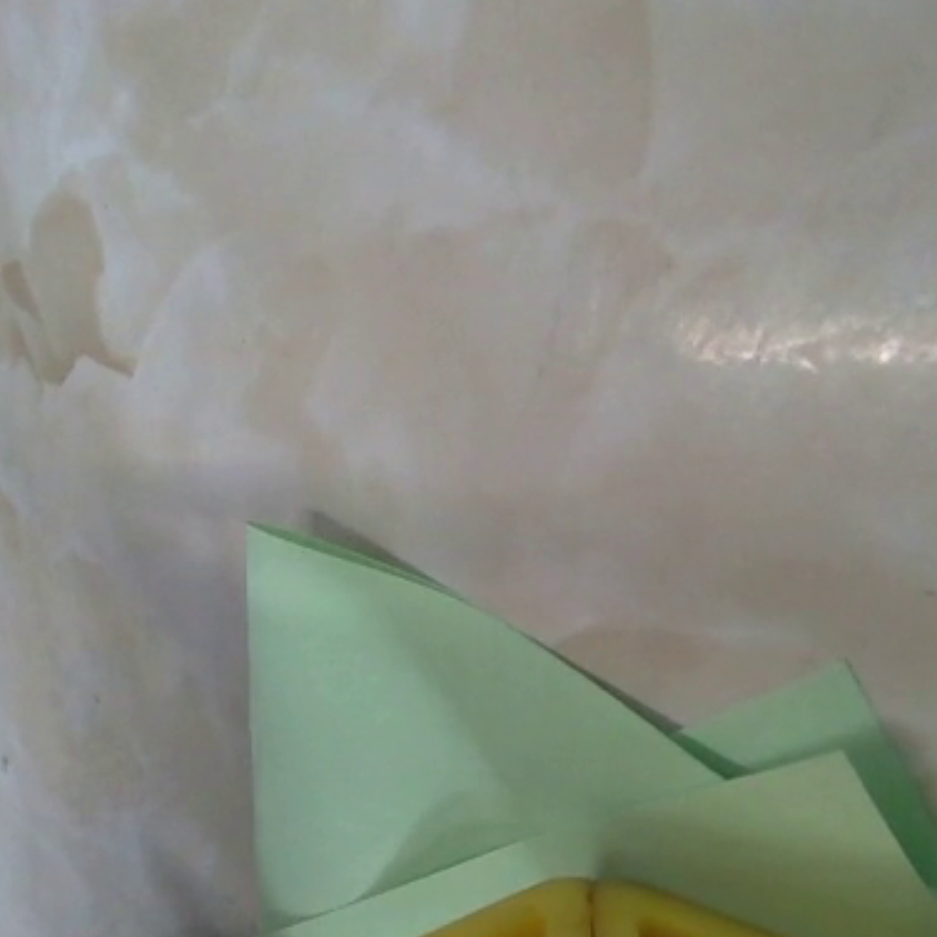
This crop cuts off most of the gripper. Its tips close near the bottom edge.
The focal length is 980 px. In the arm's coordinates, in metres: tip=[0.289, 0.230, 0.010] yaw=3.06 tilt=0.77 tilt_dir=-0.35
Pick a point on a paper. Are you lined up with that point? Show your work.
Paper: at (432, 726)
Spot straight below the gripper: (602, 923)
Offset right in the image ≈ -0.022 m
Offset up in the image ≈ 0.015 m
Image right, in the arm's axes = (cos(yaw), sin(yaw)) = (cos(3.06), sin(3.06)) = (-0.997, 0.082)
Image up, in the arm's axes = (-sin(yaw), cos(yaw)) = (-0.082, -0.997)
Move = offset right * image right + offset up * image up = -0.022 * (-0.997, 0.082) + 0.015 * (-0.082, -0.997) = (0.021, -0.017) m
New position = tip + move = (0.289, 0.230) + (0.021, -0.017) = (0.310, 0.213) m
Length of the move = sqrt(0.021^2 + (-0.017)^2) = 0.027 m
Lined up (within 0.02 m)? 0.027 >= 0.02, so no
